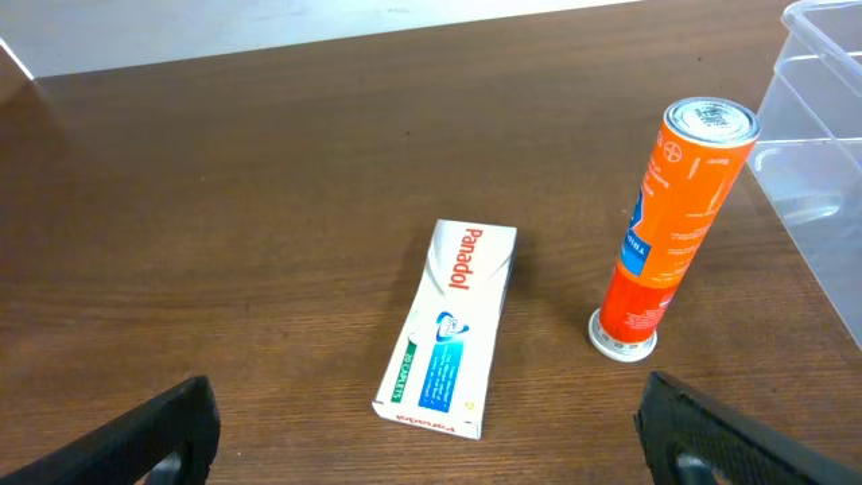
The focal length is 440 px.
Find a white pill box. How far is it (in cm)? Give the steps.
Position in the image: (433, 391)
Edge pixels: (407, 317), (496, 334)
Span in the image = √((496 - 407)² + (334 - 317)²) = 91 px
Physical span ≈ 4.6 cm
Distance from the camera = focal length · physical span / span in the image = 440 · 4.6 / 91 = 22.2 cm
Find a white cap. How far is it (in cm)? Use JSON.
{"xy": [626, 352], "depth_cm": 22.7}
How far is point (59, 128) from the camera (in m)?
0.49
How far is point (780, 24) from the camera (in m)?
0.45
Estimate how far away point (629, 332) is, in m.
0.22
